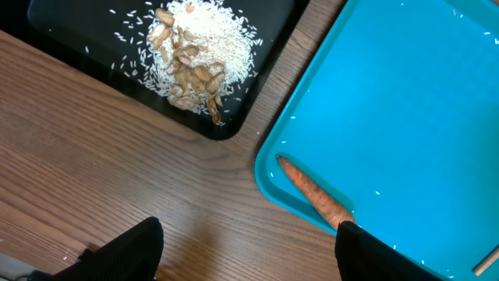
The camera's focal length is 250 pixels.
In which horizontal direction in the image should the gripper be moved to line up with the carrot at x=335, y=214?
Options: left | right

right

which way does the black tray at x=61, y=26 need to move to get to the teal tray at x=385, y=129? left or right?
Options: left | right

right

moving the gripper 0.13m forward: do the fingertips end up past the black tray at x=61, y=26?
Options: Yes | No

No

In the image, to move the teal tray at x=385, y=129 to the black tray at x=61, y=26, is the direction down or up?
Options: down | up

up

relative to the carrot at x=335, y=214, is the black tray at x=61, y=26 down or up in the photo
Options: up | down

up

